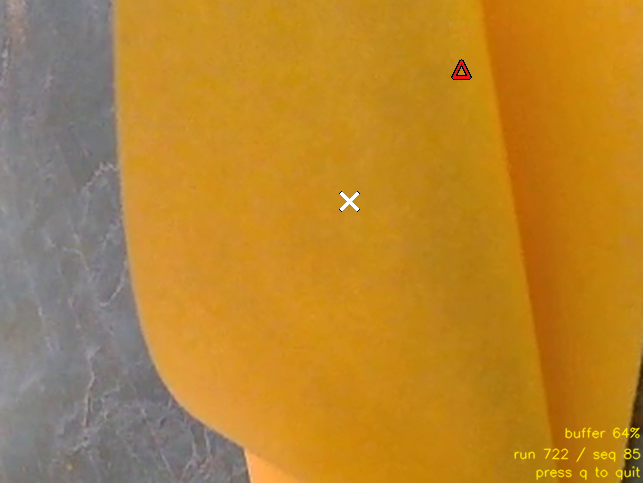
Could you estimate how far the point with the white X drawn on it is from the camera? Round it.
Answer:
3 inches
